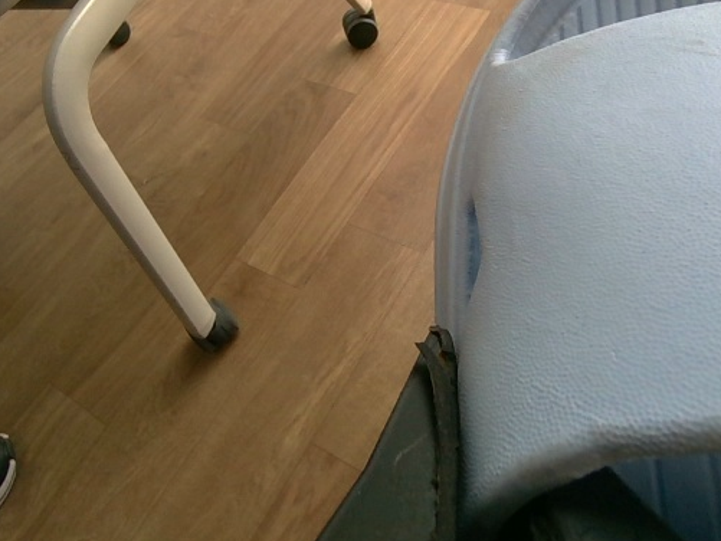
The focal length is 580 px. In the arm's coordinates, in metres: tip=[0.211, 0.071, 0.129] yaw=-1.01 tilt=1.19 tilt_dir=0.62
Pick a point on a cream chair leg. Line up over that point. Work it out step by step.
Cream chair leg: at (100, 13)
Going straight down, the gripper lands at: (457, 343)
Gap right in the image ≈ -0.254 m
Gap up in the image ≈ 0.331 m
Image right, in the arm's axes = (cos(yaw), sin(yaw)) = (cos(-1.01), sin(-1.01)) = (0.532, -0.847)
Image up, in the arm's axes = (-sin(yaw), cos(yaw)) = (0.847, 0.532)
Move = gap right × image right + gap up × image up = -0.254 × (0.532, -0.847) + 0.331 × (0.847, 0.532) = (0.145, 0.391) m
Goal = tip + move = (0.211, 0.071) + (0.145, 0.391) = (0.356, 0.462) m
Length of the move = √(0.145² + 0.391²) = 0.417 m
Lined up before moving (within 0.02 m)? 0.417 ≥ 0.02, so no
